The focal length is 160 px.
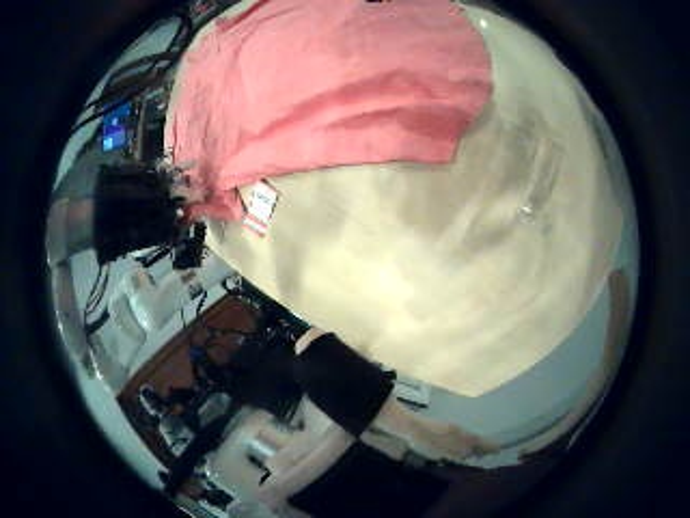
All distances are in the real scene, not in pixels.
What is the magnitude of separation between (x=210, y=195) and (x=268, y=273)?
19.2cm

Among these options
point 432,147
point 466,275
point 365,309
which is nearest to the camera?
point 432,147

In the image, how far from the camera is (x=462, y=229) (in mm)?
137

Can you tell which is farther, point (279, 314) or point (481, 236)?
point (279, 314)

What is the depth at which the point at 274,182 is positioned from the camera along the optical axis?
0.663 ft

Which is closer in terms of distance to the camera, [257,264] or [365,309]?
[365,309]

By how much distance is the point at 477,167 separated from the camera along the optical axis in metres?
0.106

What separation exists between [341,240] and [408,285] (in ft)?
0.332

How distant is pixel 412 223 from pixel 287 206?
0.525ft

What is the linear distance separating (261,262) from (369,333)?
23.9 cm

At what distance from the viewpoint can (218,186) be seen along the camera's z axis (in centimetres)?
23.7

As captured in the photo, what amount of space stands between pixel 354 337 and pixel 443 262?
0.694 feet

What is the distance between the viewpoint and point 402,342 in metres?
0.241

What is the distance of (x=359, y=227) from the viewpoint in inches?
7.27

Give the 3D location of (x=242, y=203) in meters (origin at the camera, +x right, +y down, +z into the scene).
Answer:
(-0.165, -0.087, 0.245)

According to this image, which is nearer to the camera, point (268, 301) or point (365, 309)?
point (365, 309)

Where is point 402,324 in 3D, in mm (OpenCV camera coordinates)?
(94, 106, 224)

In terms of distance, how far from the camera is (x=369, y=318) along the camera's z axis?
9.63 inches

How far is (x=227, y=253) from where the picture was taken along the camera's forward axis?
348 mm

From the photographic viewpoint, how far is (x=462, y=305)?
17.0cm

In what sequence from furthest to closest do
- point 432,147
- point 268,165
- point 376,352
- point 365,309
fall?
point 376,352, point 365,309, point 268,165, point 432,147

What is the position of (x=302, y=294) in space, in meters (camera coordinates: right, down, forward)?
(-0.067, 0.072, 0.287)

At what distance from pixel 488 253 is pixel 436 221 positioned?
0.070 meters
